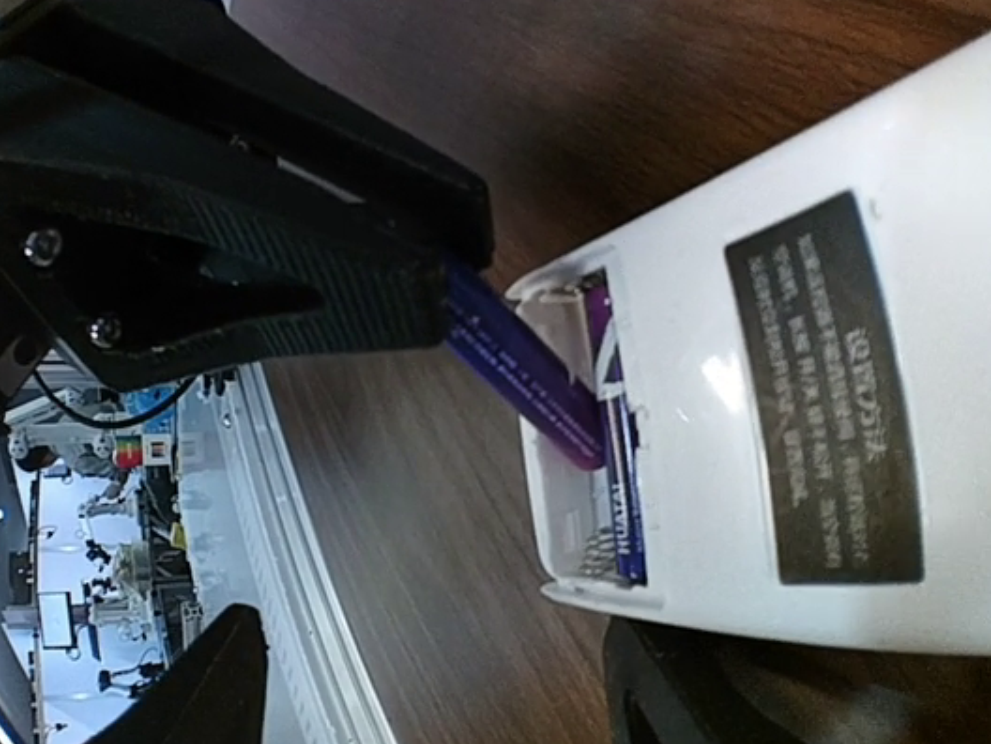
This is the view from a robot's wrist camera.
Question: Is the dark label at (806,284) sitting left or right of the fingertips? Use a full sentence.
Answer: Relative to the gripper, the dark label at (806,284) is on the right.

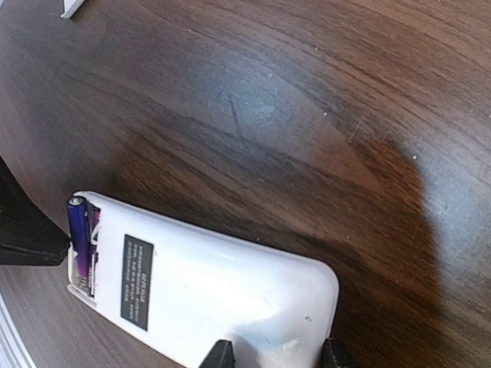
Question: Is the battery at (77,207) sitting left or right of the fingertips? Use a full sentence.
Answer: Relative to the gripper, the battery at (77,207) is on the left.

